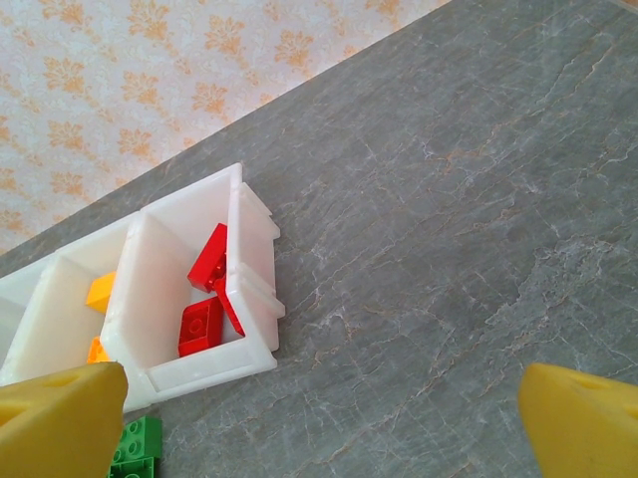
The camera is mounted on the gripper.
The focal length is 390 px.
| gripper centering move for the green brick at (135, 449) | left 15.1 centimetres, down 21.6 centimetres |
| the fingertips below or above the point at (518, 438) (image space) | above |
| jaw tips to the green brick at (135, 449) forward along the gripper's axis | 13.4 centimetres |
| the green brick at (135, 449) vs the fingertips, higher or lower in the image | lower |
